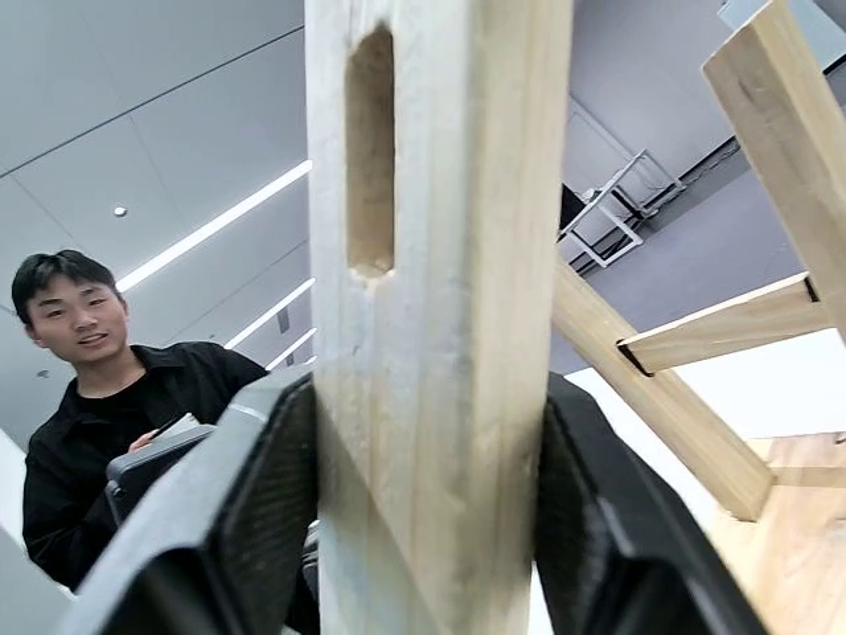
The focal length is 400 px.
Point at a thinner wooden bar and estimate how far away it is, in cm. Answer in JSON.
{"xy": [439, 95], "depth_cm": 5.6}
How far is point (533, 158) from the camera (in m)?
0.06
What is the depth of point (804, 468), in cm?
23.4
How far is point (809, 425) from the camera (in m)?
0.28
